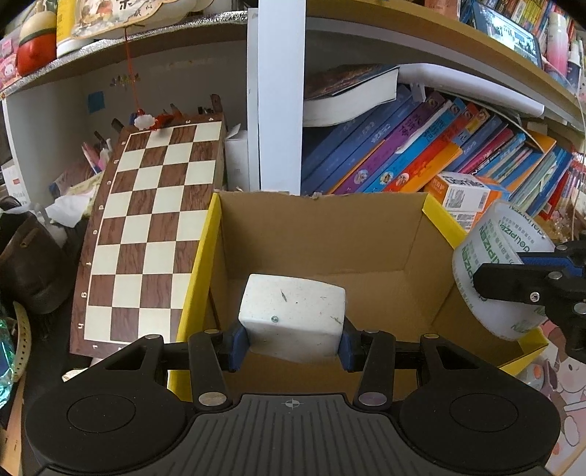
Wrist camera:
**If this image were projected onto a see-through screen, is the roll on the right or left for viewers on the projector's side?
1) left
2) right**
2

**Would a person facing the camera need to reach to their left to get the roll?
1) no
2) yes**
2

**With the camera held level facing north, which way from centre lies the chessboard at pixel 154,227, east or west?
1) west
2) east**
1

